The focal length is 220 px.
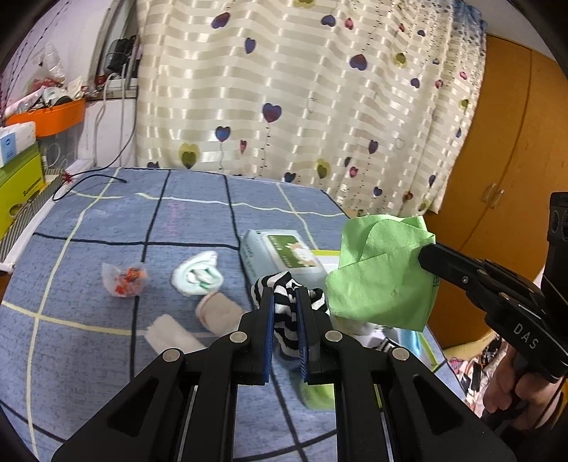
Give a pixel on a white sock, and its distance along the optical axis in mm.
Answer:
(197, 274), 253 mm

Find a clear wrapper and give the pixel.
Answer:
(124,281)

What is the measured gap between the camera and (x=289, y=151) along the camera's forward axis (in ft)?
2.25

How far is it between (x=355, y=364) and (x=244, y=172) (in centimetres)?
69.5

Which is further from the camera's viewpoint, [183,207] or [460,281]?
[183,207]

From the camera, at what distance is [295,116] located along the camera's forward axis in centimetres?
60.9

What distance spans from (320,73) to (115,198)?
64.0 cm

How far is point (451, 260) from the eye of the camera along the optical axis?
0.11 metres

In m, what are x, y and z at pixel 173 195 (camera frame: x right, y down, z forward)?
(-0.246, -0.097, 0.446)

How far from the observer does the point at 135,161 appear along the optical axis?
0.50 m

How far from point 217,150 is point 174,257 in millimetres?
379

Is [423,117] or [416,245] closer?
[416,245]

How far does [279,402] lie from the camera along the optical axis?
0.648ft

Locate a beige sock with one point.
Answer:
(220, 313)

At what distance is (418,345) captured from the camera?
26.2cm

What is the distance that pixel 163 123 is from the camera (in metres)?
0.48

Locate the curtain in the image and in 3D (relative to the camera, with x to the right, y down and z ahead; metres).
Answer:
[302,89], at (0.060, -0.449, 0.546)

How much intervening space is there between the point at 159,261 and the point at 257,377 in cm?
29.3

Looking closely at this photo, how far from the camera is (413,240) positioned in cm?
13.7

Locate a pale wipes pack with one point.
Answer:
(280, 256)

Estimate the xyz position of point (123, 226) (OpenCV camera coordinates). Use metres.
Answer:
(-0.289, -0.022, 0.321)

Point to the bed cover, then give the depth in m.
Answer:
(107, 220), 0.314 m

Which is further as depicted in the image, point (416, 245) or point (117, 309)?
point (117, 309)
